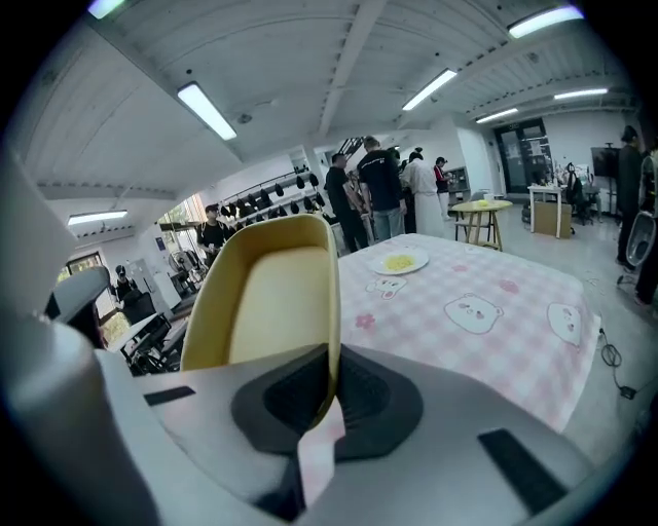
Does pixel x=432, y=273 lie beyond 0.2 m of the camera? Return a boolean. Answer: True
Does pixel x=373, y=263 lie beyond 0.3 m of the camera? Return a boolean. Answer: True
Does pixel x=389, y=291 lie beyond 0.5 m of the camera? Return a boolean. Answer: False
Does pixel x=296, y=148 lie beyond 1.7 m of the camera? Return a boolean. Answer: True
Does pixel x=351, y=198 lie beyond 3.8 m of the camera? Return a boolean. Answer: False
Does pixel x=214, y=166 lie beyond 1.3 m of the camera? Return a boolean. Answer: True
